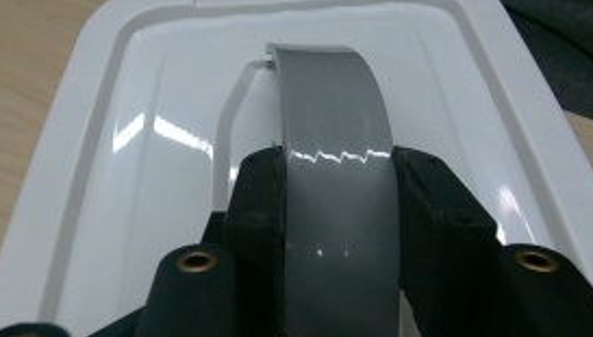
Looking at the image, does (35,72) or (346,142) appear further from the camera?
(35,72)

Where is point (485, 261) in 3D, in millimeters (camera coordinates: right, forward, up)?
(31, 77, -15)

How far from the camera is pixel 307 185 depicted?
3.94 inches

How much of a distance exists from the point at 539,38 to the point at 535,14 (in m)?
0.112

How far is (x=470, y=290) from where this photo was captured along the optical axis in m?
0.078

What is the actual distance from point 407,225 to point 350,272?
15 millimetres

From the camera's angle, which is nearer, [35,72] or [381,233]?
[381,233]

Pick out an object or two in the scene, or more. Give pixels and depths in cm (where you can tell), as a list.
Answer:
- white lid [107, 135]
- grey arched handle [333, 135]: 11.2 cm

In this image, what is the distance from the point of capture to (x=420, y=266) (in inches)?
3.32

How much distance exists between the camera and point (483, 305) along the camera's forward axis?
0.079m

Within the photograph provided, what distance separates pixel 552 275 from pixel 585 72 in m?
1.454

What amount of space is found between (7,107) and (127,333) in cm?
38.3

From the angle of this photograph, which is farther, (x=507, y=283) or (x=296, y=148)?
(x=296, y=148)

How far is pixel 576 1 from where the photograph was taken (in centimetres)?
146.5

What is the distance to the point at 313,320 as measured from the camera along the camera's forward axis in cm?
9.3

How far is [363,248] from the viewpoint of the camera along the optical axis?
9.5 centimetres

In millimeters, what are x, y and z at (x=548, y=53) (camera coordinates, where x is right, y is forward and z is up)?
(717, 1326, 328)

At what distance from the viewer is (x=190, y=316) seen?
60 mm
